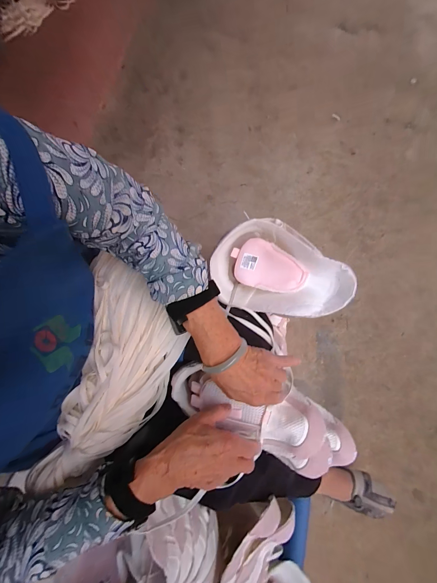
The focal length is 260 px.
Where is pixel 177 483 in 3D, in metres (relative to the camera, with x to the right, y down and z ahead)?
(-0.048, 0.220, 0.303)

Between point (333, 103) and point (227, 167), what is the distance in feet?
1.536

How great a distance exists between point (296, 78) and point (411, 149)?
1.629 ft

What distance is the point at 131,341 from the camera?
0.377 metres

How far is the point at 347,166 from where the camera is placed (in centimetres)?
92.5

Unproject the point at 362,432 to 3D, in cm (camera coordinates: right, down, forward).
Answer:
(40.9, 40.1, 74.8)

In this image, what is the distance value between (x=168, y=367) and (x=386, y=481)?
72.0cm

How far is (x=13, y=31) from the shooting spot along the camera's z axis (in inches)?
44.10

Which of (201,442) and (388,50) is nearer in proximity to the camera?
(201,442)

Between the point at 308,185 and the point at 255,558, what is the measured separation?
3.186 ft

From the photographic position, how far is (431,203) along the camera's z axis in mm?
879

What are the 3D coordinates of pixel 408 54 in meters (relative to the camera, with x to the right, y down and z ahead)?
(0.723, -0.901, 1.004)

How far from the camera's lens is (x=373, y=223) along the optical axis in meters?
0.875

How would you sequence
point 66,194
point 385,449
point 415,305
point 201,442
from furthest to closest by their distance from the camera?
point 415,305, point 385,449, point 201,442, point 66,194

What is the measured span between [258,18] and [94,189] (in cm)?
129.9

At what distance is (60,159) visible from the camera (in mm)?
214

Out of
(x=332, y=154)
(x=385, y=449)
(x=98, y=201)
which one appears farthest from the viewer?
(x=332, y=154)

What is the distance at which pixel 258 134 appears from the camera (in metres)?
0.966

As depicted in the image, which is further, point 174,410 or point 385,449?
point 385,449

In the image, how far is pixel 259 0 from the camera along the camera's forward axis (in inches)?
42.09

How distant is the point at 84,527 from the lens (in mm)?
274

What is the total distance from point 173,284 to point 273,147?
0.822 m

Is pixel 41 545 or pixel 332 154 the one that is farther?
pixel 332 154
